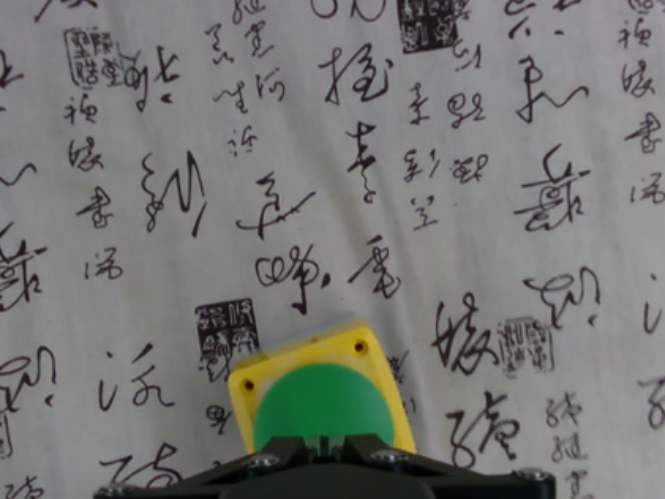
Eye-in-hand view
From the lens, the spot at pixel 262,294 is about thirty-eight centimetres away.
The depth of the spot at pixel 51,142 is thirty-eight centimetres.
In camera coordinates, the spot at pixel 605,106 has a depth of thirty-nine centimetres.
The Euclidean distance from the spot at pixel 651,90 to the spot at pixel 457,150 measures eleven centimetres.
In this image, the depth of the spot at pixel 198,3 is roughly thirty-eight centimetres.
